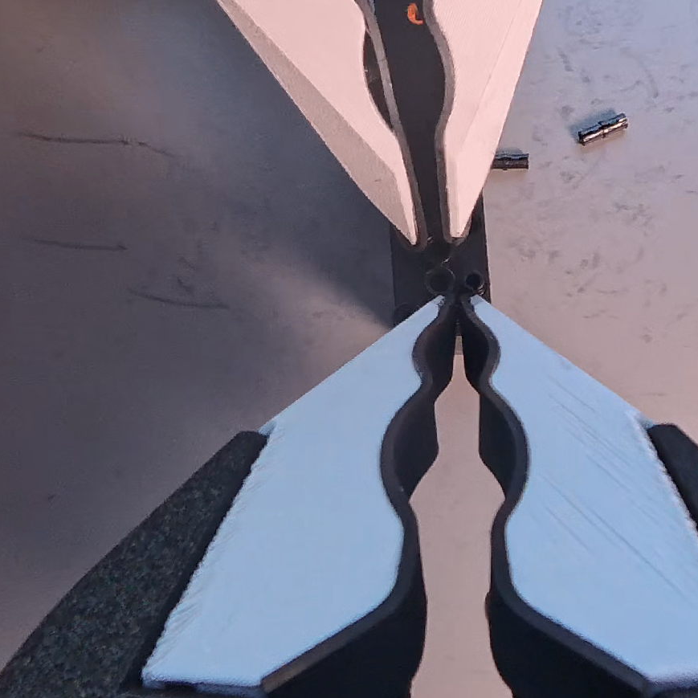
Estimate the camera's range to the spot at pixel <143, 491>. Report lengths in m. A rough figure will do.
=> 0.23
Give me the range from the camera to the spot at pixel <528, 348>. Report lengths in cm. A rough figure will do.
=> 11
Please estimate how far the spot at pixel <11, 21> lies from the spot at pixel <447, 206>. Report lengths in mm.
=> 199
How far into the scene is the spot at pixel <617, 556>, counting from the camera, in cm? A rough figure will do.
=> 7
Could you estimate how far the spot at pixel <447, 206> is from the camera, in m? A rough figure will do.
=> 0.14
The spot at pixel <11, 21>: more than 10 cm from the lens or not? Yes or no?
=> yes
